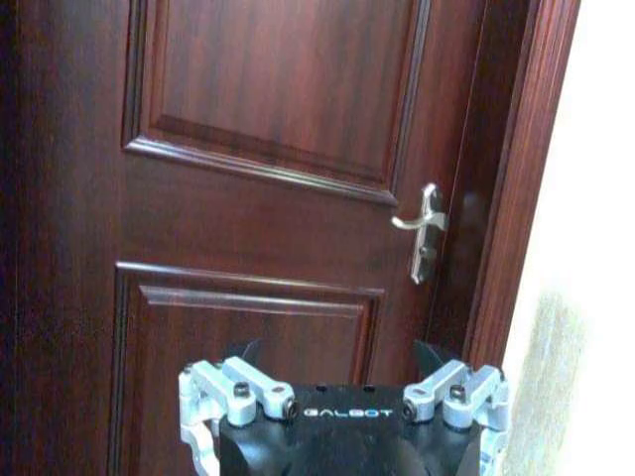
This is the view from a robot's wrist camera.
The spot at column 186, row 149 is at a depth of 50 cm.
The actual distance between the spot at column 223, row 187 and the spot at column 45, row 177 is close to 24 cm.
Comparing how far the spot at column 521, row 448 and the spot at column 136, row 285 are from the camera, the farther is the spot at column 521, row 448.
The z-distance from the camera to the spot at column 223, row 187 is 52 cm.
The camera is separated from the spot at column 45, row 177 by 45 cm.
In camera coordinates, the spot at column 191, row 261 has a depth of 52 cm.
